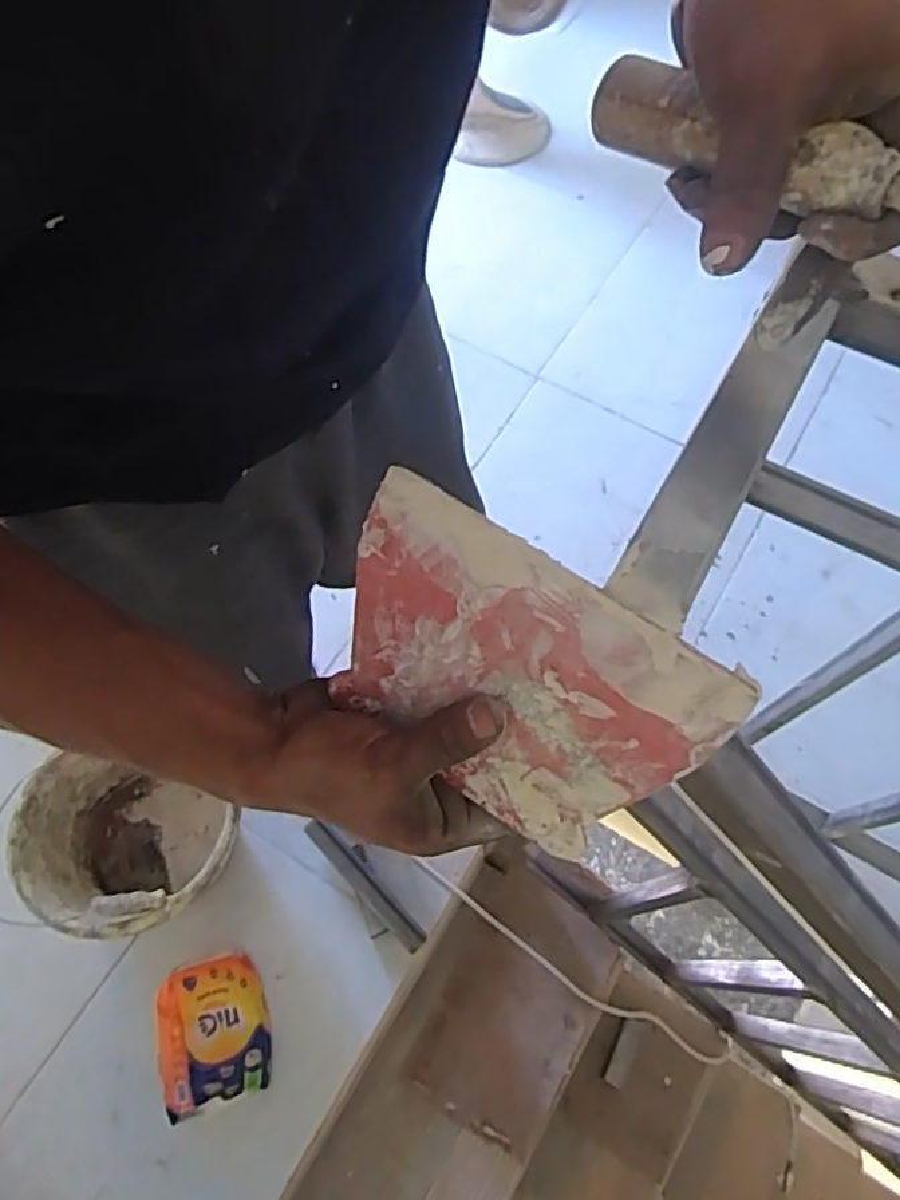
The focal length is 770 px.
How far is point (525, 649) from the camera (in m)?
0.333
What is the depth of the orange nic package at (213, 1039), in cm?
101.4
